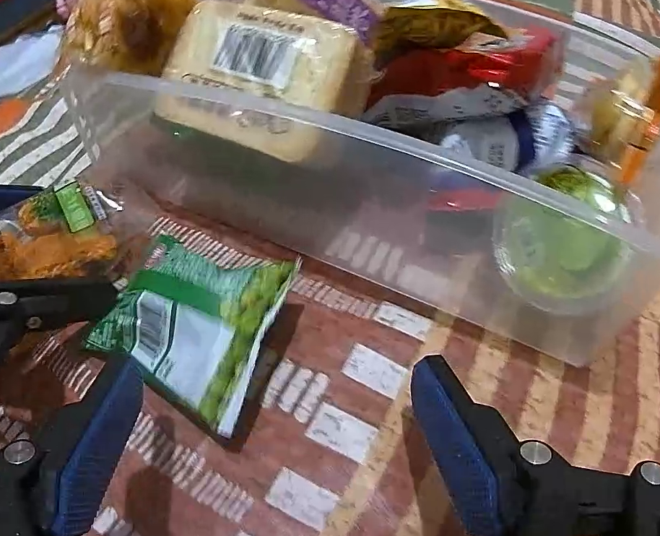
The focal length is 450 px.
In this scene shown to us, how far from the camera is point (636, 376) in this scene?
147mm

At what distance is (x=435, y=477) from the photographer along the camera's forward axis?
0.127 meters

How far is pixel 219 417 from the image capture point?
0.125 m

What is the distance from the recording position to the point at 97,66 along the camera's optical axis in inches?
5.82

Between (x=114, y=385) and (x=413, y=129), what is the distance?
160 millimetres

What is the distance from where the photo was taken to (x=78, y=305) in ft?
0.461

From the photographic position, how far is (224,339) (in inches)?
5.18

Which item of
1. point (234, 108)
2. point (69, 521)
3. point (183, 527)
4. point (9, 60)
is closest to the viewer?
point (69, 521)

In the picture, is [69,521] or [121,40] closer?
[69,521]

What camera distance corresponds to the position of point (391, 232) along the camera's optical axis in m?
0.150

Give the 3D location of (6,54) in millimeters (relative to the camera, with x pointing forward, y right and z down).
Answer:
(669, -661, -447)

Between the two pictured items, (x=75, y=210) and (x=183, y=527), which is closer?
(x=183, y=527)

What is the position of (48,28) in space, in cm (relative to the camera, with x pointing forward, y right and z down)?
(77.4, -63.8, -55.9)

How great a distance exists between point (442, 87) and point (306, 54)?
5.6cm

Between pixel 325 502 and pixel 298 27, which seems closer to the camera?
pixel 325 502

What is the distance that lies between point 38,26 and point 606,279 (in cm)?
121.7

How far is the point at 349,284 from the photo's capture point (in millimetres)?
175

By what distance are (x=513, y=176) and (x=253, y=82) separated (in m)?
0.096

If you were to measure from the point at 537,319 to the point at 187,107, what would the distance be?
148 mm

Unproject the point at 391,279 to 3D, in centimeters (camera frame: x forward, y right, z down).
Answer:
(16.9, 2.4, 0.4)

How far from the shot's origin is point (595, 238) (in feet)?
0.355

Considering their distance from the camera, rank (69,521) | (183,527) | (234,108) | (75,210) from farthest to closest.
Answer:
1. (75,210)
2. (234,108)
3. (183,527)
4. (69,521)
